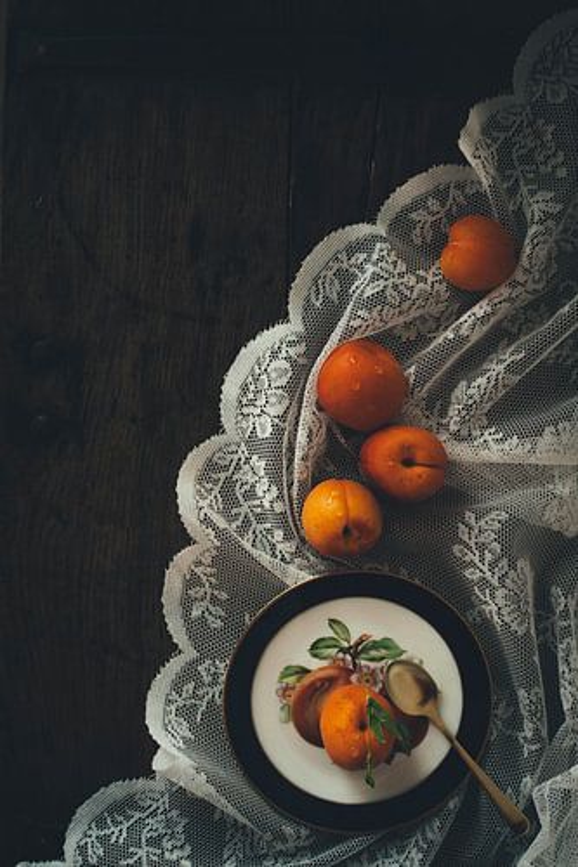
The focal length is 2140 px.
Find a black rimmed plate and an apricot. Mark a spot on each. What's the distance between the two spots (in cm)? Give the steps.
Black rimmed plate: at (311, 763), depth: about 130.0 cm
Apricot: at (361, 385), depth: about 128.1 cm
Offset in the image plane: about 23.1 cm
Depth offset = 130.0 - 128.1 = 1.9 cm
Total distance = sqrt(offset in the image plane^2 + depth offset^2) = sqrt(23.1^2 + 1.9^2) = 23.2 cm
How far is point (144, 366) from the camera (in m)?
1.349
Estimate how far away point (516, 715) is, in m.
1.313
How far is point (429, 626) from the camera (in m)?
1.303
